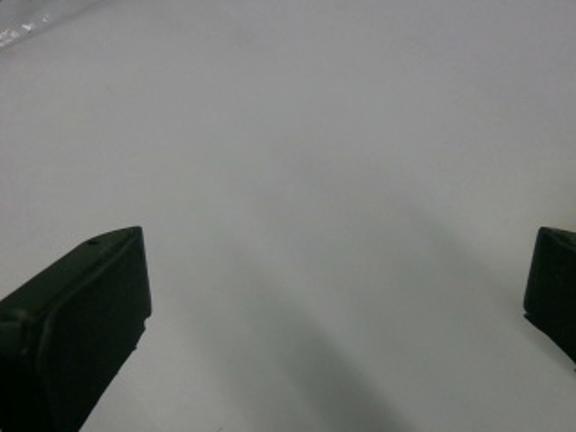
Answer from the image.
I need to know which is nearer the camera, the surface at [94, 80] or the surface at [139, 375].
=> The surface at [139, 375], I think.
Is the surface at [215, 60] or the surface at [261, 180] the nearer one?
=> the surface at [261, 180]
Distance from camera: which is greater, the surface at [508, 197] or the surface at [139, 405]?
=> It would be the surface at [508, 197].
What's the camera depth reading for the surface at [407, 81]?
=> Roughly 22.9 centimeters from the viewpoint.
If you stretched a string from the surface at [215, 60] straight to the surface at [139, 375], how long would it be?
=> Estimated: 18.4 centimeters.
